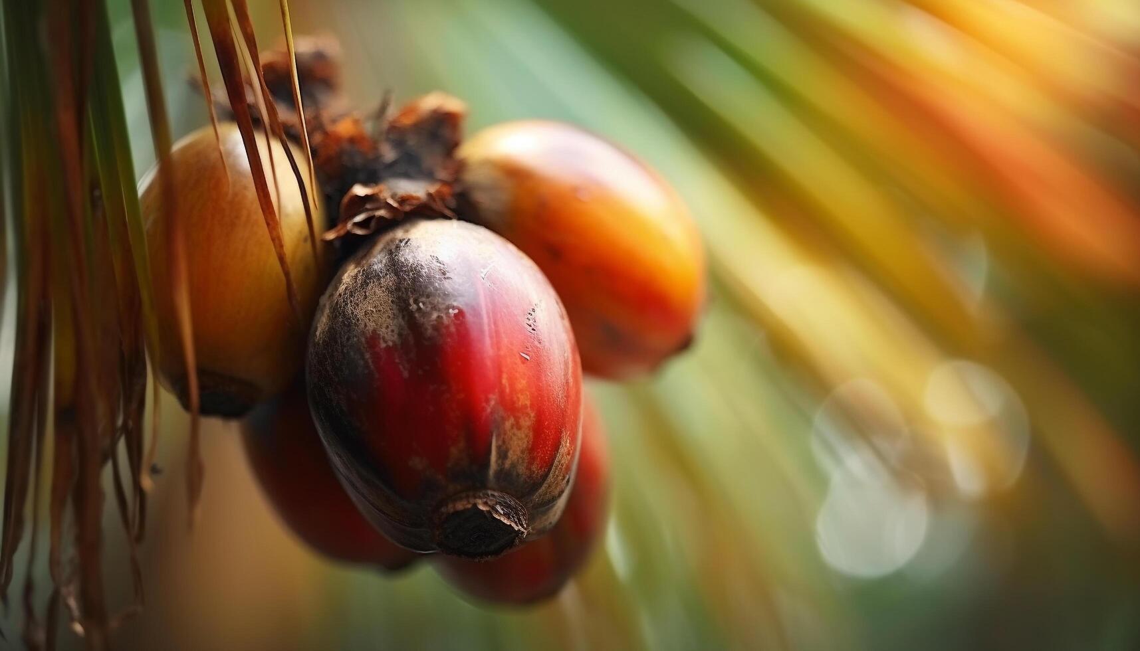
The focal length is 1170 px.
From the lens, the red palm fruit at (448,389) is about 13.3 cm away.
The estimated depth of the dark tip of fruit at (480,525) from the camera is 13.4 cm.
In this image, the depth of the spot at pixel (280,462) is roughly 17.1 cm.
